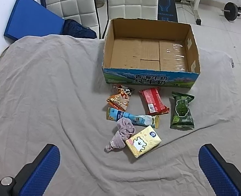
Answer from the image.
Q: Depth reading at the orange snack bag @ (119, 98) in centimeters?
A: Roughly 55.1 cm
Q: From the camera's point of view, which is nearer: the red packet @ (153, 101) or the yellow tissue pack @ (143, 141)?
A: The yellow tissue pack
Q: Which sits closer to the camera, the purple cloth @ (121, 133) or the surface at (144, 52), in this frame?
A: The purple cloth @ (121, 133)
